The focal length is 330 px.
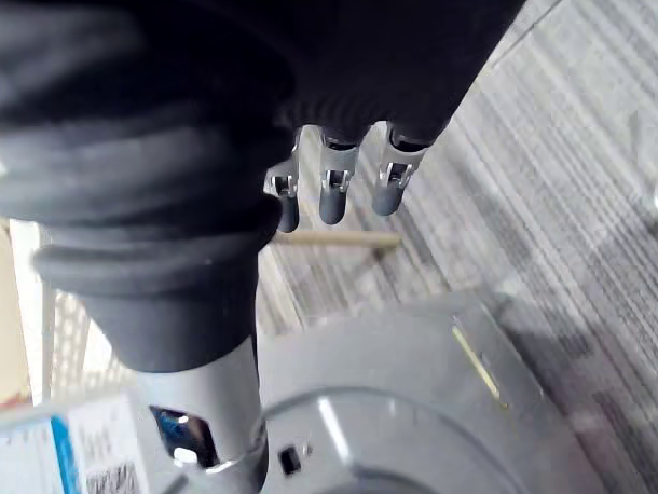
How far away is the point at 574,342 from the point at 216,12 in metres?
0.544

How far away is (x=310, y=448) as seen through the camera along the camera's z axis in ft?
0.754

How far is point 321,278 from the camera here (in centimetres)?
80.1

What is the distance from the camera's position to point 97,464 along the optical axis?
16.3 cm

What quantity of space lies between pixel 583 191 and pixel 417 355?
0.303 meters

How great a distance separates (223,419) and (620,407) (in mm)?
537

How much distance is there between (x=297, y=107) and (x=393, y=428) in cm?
28.5

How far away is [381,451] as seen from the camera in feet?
0.850

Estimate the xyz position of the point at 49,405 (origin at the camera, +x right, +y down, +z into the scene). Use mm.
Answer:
(-154, 87, 169)

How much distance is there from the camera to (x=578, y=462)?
0.399 meters

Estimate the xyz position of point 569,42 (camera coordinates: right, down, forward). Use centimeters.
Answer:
(30.3, -25.8, 42.8)

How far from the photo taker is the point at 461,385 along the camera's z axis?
356mm

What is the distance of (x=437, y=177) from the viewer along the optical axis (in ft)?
1.861

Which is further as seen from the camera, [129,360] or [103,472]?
[103,472]

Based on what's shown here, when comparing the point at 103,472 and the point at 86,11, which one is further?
the point at 103,472

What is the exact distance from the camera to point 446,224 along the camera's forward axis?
1.834ft

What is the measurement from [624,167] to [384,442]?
0.416 m

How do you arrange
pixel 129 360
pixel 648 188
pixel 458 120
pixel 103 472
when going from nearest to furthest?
pixel 129 360, pixel 103 472, pixel 648 188, pixel 458 120

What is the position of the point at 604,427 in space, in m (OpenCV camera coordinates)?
(0.353, 0.232, 0.414)

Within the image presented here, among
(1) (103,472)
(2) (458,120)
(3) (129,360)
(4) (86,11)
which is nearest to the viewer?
(4) (86,11)

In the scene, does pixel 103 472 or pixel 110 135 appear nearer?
pixel 110 135

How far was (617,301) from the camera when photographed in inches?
15.91

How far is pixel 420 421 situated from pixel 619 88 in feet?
1.446
